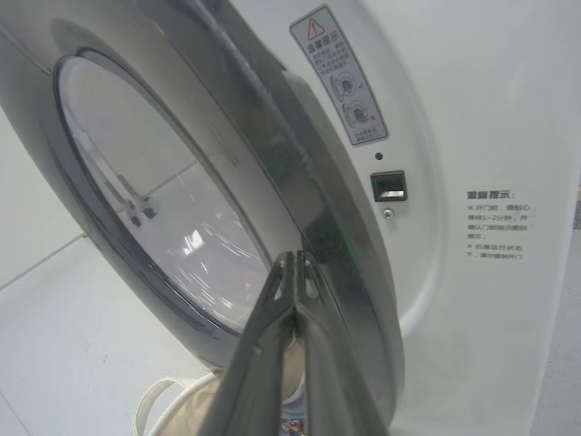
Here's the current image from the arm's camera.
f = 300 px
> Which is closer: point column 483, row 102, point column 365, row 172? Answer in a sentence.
I'd say point column 483, row 102.
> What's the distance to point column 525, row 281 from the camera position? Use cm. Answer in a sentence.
It's roughly 17.6 centimetres from the lens.
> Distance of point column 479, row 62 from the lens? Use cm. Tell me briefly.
Maybe 12.9 centimetres.
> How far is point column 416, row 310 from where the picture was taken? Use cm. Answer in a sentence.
That's 24.2 centimetres.
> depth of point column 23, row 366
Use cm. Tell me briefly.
About 104.3 centimetres.
